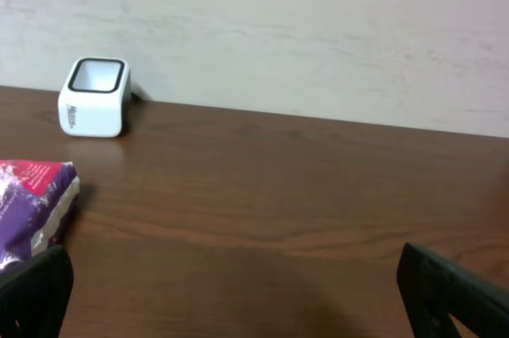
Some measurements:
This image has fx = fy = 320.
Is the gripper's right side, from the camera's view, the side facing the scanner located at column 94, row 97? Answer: no
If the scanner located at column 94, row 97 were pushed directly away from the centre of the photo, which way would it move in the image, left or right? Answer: left
